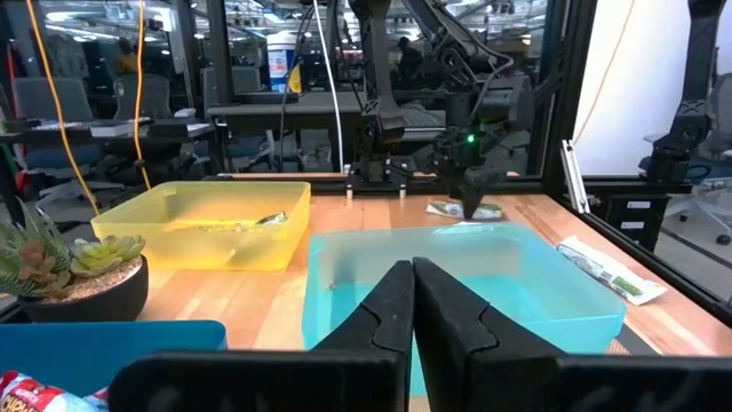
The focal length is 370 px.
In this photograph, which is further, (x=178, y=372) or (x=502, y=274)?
(x=502, y=274)

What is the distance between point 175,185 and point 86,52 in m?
3.644

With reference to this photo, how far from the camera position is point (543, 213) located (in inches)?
26.31

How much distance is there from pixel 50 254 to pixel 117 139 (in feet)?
6.057

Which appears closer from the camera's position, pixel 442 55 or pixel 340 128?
pixel 442 55

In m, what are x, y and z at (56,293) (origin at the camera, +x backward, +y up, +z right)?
(-0.323, -0.074, -0.276)

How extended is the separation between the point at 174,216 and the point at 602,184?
2.774 ft

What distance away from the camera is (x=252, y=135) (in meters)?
1.104

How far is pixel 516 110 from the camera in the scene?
0.517 meters

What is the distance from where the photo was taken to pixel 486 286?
440 millimetres

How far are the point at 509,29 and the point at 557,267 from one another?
3.366 m

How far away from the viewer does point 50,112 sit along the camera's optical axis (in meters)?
2.377

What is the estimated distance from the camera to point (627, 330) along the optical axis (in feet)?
1.206

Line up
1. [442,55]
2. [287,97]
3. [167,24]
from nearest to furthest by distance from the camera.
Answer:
[442,55], [287,97], [167,24]

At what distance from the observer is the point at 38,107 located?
2360 millimetres

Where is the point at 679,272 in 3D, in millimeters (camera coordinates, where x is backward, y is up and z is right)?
(-469, -80, 398)

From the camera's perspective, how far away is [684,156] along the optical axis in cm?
73.8

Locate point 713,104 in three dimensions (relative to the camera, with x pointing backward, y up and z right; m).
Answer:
(-0.711, 0.204, 0.667)

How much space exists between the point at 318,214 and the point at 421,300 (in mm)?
598

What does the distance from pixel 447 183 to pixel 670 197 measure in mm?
507

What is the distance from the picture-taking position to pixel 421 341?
9.0cm

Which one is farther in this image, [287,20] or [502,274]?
[287,20]

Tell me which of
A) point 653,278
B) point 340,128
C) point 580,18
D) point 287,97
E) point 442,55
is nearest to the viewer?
point 653,278
